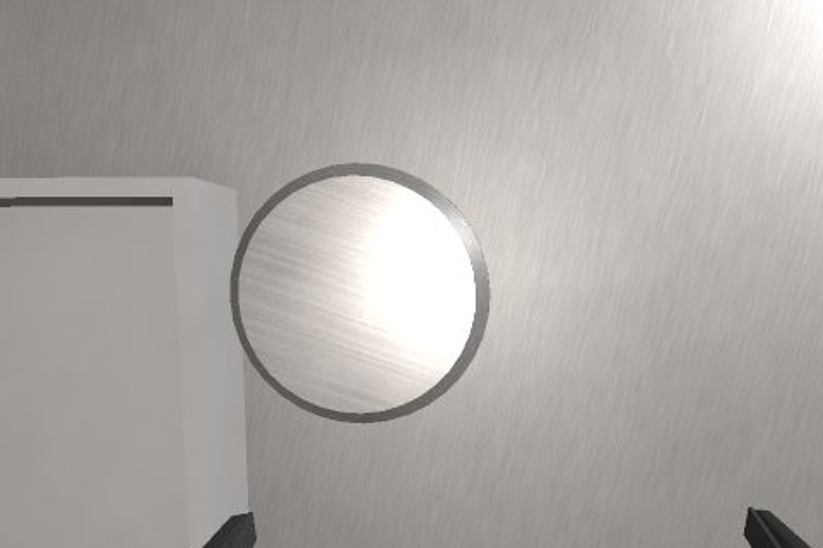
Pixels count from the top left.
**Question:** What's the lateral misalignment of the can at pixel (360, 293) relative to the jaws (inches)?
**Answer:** Left: 1.4 inches

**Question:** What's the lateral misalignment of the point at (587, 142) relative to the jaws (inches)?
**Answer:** Right: 1.9 inches

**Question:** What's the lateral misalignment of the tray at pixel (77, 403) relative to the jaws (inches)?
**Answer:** Left: 7.4 inches

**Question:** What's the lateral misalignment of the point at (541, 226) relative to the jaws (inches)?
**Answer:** Right: 1.1 inches

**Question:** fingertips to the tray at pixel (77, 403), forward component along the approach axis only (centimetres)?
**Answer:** Approximately 16.2 centimetres

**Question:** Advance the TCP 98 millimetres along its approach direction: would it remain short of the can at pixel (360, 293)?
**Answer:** No

